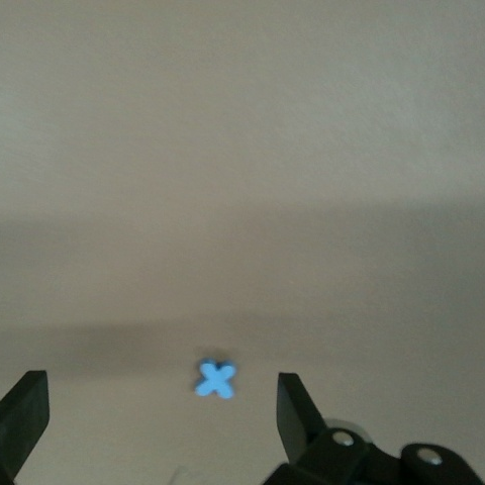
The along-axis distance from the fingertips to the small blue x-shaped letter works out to 9.0 cm.
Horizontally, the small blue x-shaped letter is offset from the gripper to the right.
